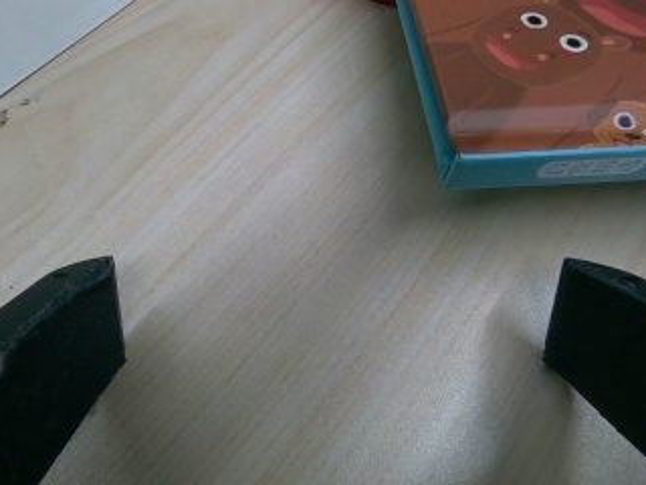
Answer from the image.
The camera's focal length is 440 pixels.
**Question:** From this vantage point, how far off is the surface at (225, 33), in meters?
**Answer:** About 0.141 meters.

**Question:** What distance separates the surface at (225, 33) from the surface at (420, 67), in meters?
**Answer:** About 0.075 meters.

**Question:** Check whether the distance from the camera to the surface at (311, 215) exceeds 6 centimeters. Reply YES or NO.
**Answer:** YES.

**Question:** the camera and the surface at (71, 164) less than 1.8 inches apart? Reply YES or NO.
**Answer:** NO.

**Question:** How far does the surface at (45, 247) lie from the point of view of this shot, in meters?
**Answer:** About 0.103 meters.

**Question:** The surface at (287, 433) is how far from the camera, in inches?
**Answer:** About 3.5 inches.

